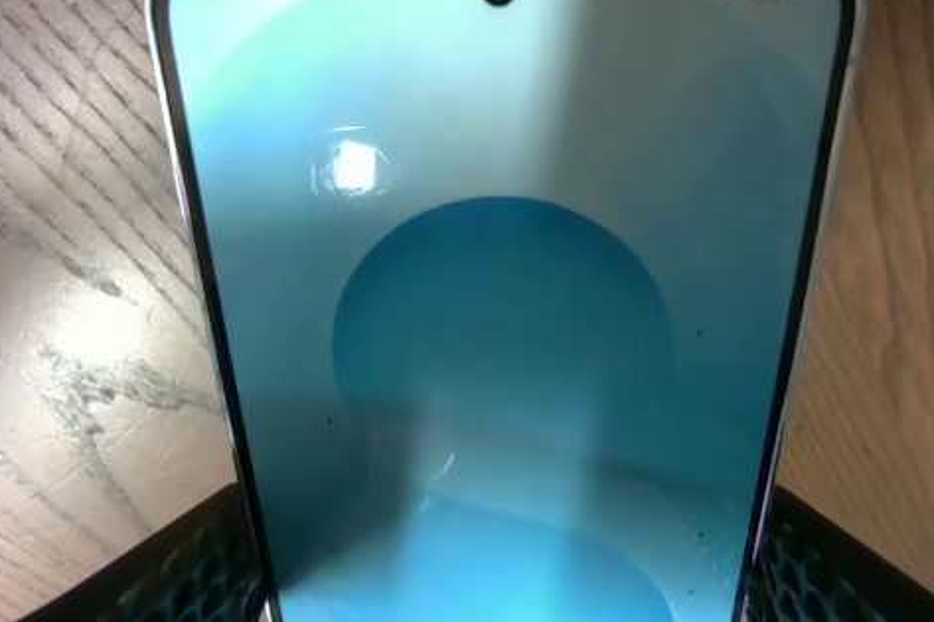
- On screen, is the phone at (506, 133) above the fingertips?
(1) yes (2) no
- (1) yes
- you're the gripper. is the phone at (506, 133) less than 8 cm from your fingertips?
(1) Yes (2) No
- (1) Yes
